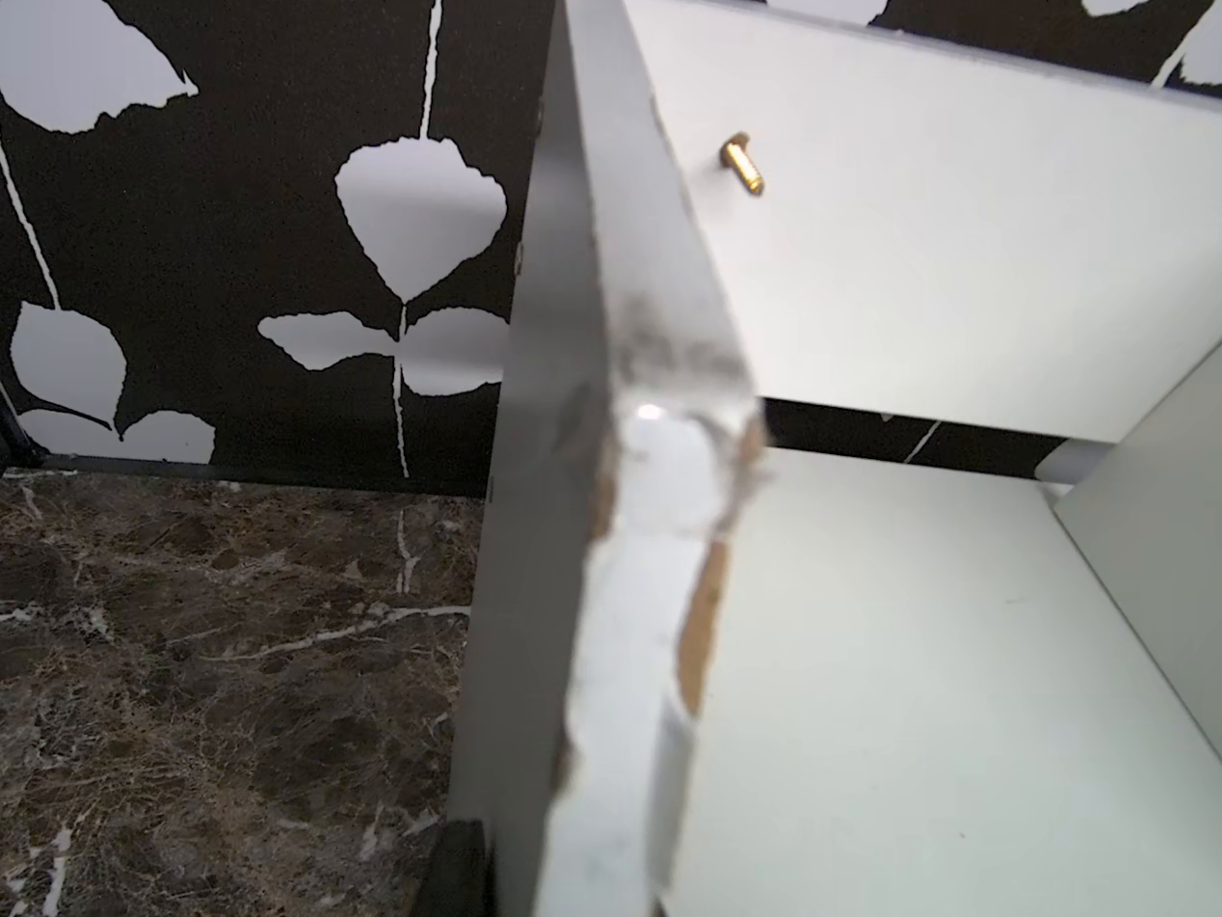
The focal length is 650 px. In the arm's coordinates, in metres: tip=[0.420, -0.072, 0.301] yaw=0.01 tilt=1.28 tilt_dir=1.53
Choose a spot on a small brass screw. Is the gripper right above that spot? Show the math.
Small brass screw: pixel (741, 166)
Spot straight below the gripper: (539, 850)
Error right in the image ≈ 0.034 m
Error up in the image ≈ 0.112 m
Image right, in the arm's axes = (cos(yaw), sin(yaw)) = (cos(0.01), sin(0.01)) = (1.000, 0.010)
Image up, in the arm's axes = (-sin(yaw), cos(yaw)) = (-0.010, 1.000)
Move = error right × image right + error up × image up = 0.034 × (1.000, 0.010) + 0.112 × (-0.010, 1.000) = (0.033, 0.112) m
New position = tip + move = (0.420, -0.072) + (0.033, 0.112) = (0.453, 0.040) m
Length of the move = √(0.033² + 0.112²) = 0.117 m
Lined up (within 0.02 m)? 0.117 ≥ 0.02, so no
